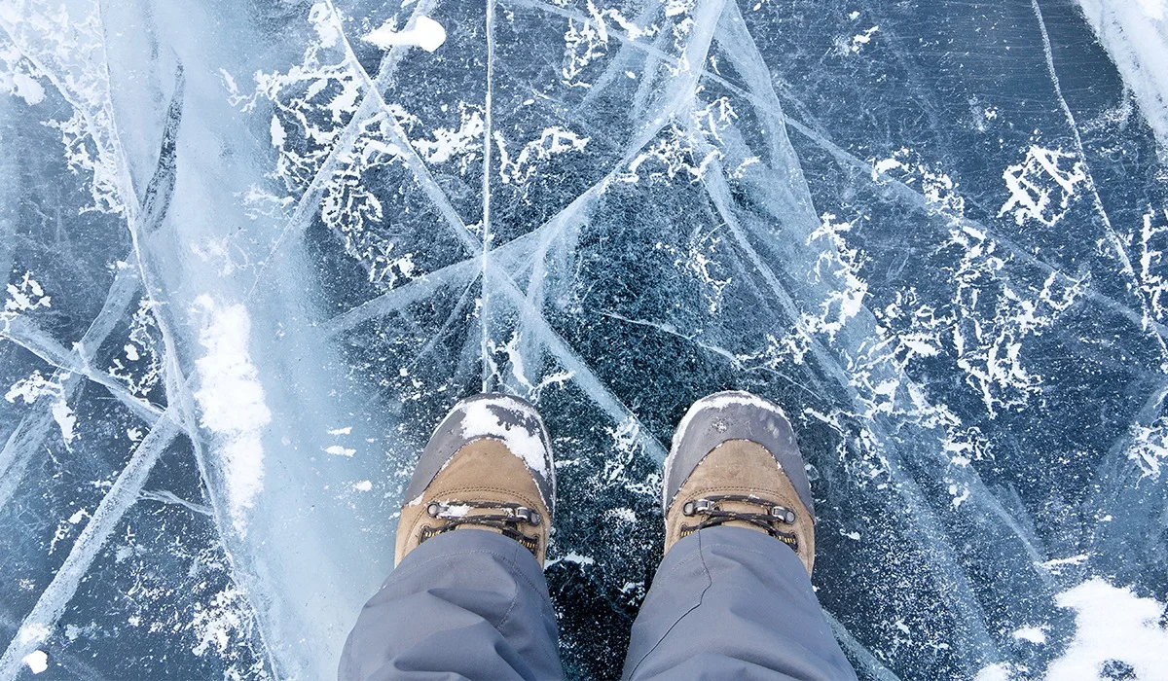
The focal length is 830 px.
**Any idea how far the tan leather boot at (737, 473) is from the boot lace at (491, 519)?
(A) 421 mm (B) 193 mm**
B

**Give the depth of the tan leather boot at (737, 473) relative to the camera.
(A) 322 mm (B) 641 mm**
B

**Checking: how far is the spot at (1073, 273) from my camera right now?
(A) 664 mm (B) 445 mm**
A

